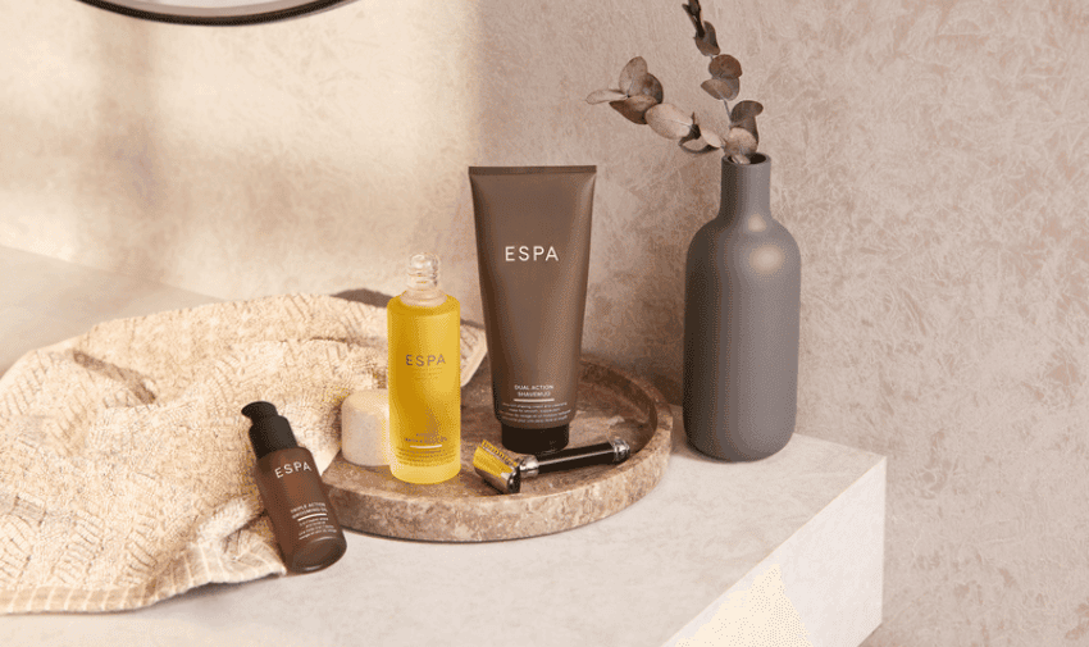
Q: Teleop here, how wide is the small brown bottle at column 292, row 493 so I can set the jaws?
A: About 1.4 inches
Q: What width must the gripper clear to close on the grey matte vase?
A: About 2.9 inches
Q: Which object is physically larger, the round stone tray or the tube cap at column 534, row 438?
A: The round stone tray
